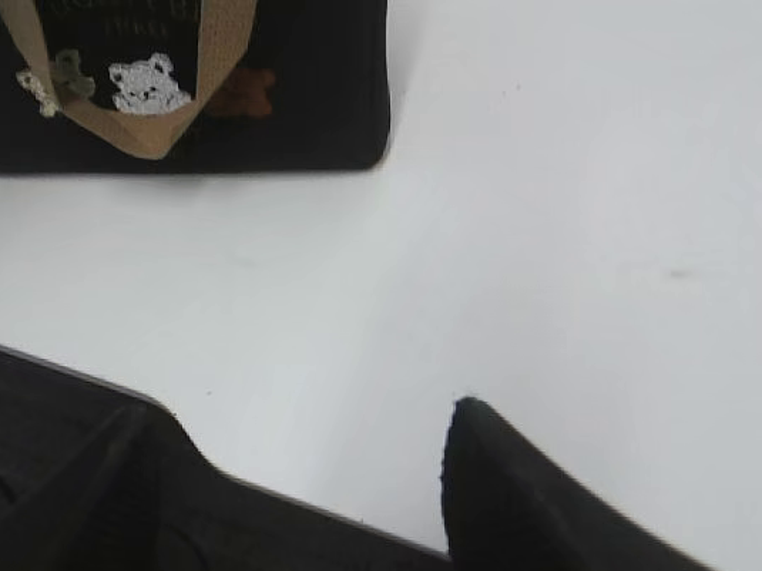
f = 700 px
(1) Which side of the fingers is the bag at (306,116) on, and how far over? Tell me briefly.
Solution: 0.008 m right or so.
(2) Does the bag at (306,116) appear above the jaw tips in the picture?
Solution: Yes.
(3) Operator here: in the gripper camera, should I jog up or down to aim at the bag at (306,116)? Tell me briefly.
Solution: Move up in the image.
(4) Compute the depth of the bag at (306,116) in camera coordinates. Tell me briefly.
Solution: It's about 0.371 m away.
